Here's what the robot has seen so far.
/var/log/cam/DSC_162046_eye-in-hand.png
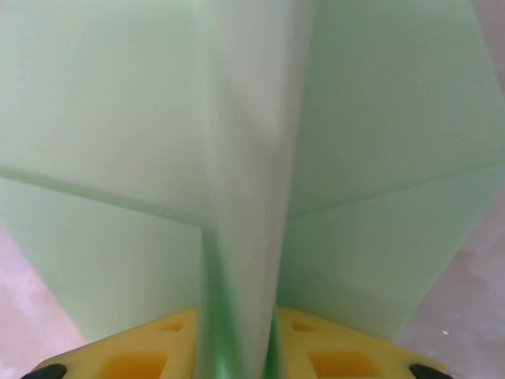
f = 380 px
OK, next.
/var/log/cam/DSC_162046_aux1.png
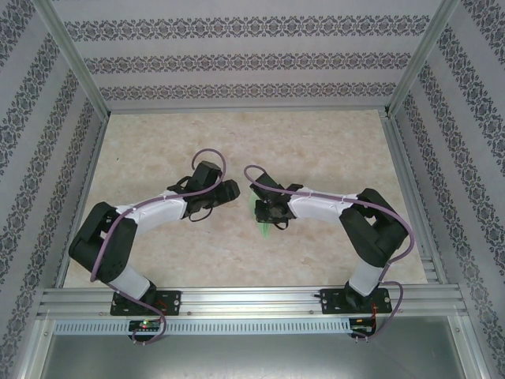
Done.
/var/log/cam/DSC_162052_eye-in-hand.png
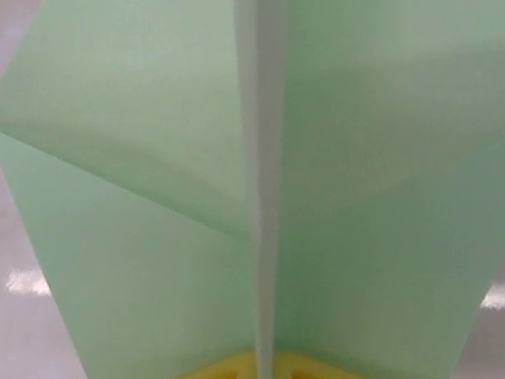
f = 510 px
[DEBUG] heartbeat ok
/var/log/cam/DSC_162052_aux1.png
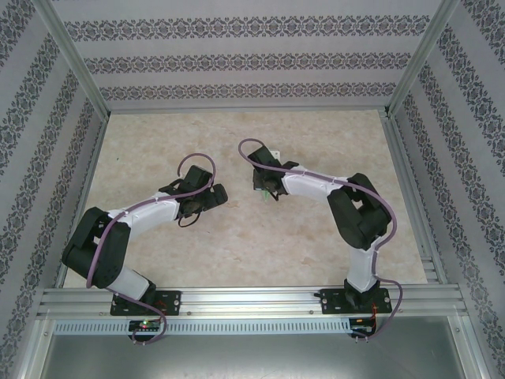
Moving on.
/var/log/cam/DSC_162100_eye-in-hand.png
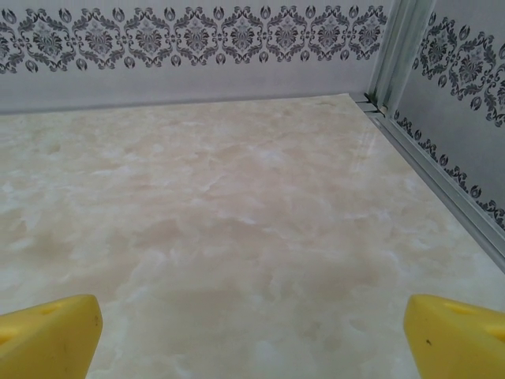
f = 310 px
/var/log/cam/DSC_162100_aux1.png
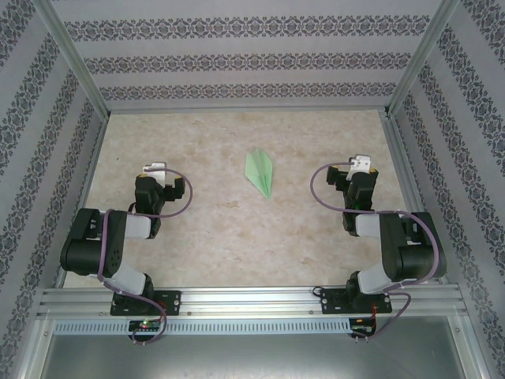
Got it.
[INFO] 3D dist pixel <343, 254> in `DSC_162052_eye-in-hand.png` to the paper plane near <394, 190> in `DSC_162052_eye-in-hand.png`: 1.6 cm.
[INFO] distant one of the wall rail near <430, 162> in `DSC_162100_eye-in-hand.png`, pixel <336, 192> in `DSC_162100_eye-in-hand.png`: The wall rail near <430, 162> in `DSC_162100_eye-in-hand.png`.
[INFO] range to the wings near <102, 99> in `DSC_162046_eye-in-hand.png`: 9.8 cm.
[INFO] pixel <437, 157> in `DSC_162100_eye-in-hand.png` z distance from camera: 40.9 cm.
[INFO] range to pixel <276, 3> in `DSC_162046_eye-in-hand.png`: 8.8 cm.
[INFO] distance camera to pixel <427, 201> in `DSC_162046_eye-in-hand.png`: 9.2 cm.
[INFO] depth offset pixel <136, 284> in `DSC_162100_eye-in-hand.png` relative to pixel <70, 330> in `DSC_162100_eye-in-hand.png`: 13.8 cm.
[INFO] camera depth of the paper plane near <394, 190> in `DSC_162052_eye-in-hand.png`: 9.7 cm.
